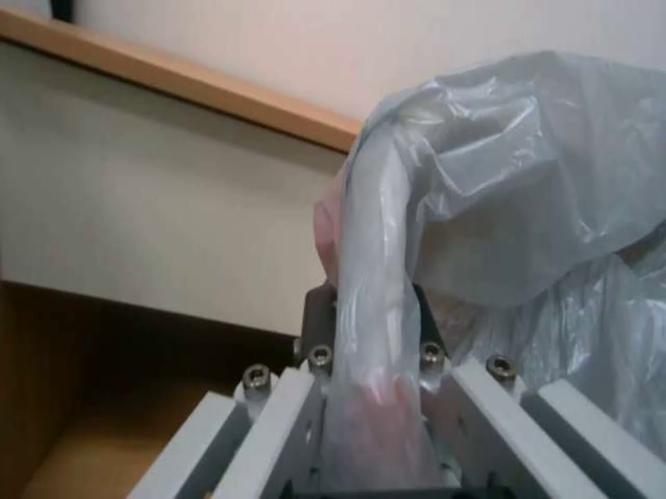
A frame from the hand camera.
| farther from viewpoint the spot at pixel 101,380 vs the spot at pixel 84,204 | The spot at pixel 101,380 |
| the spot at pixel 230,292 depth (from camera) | 32.2 centimeters |
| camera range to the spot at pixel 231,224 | 30.6 centimeters |
